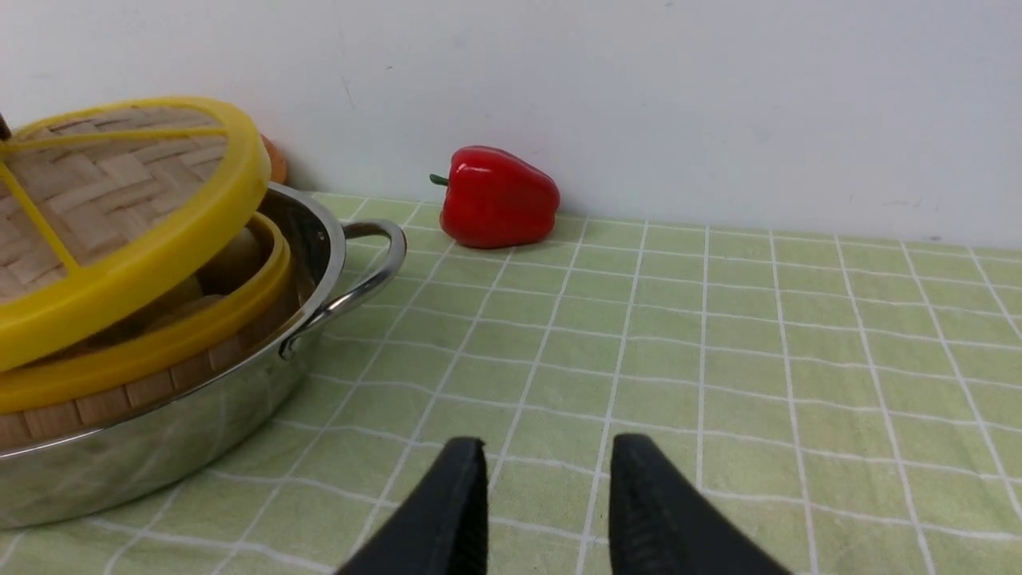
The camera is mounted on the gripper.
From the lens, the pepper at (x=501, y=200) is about 529 millimetres away.
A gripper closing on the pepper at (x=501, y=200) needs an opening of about 87 millimetres.
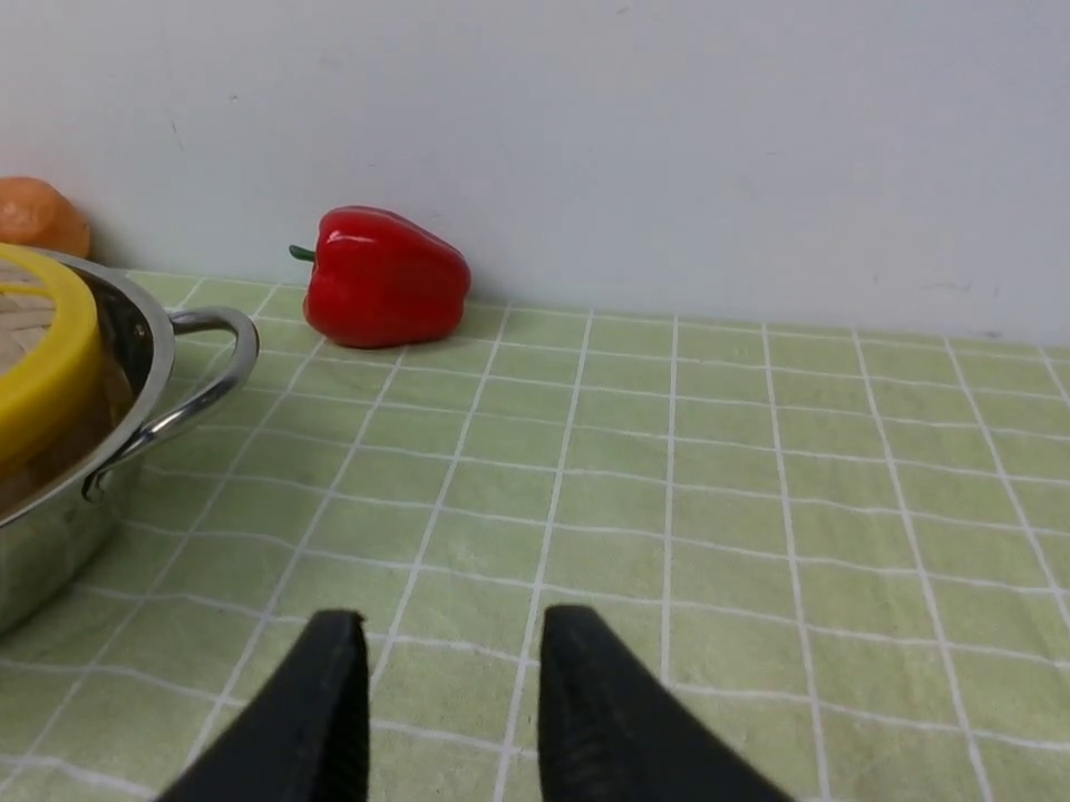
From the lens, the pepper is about 532 millimetres away.
